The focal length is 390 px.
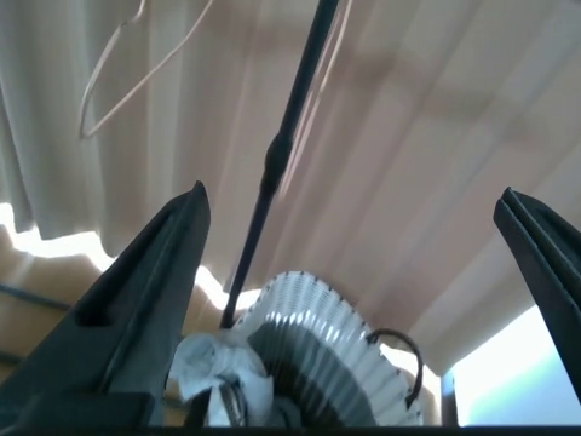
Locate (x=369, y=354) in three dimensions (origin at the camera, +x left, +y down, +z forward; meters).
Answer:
(-0.159, 0.270, 0.767)

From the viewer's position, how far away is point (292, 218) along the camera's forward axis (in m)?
1.026

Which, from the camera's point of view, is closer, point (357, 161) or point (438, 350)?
point (357, 161)

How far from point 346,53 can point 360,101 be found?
99mm

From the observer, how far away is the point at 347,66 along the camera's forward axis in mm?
726

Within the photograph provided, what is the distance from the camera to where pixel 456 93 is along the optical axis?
0.729 meters

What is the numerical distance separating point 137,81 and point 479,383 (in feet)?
3.712

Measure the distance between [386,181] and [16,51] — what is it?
78.4 centimetres

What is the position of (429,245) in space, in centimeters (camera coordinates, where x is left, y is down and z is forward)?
(-36.8, 7.2, 101.0)

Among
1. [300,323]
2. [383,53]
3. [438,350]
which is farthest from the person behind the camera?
[438,350]

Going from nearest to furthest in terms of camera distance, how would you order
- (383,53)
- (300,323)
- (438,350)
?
(383,53)
(300,323)
(438,350)

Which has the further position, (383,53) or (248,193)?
(248,193)

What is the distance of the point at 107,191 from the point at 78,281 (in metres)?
0.271

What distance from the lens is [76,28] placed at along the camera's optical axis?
0.755 m

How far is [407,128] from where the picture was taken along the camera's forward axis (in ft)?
2.621

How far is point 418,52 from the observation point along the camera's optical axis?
687mm

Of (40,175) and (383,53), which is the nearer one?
(383,53)

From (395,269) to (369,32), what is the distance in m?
0.669

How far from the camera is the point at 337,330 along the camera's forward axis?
83.2cm

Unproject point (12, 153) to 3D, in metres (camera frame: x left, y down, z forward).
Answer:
(0.660, -0.155, 1.004)

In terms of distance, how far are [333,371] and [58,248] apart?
32.47 inches

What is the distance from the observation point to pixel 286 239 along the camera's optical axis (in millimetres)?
1084

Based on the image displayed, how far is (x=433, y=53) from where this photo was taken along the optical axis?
0.685 meters
